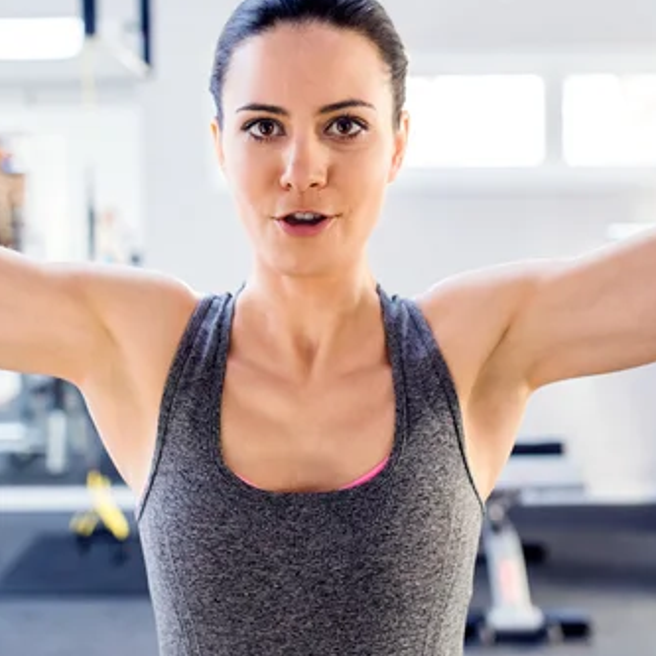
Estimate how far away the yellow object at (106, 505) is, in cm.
393.6
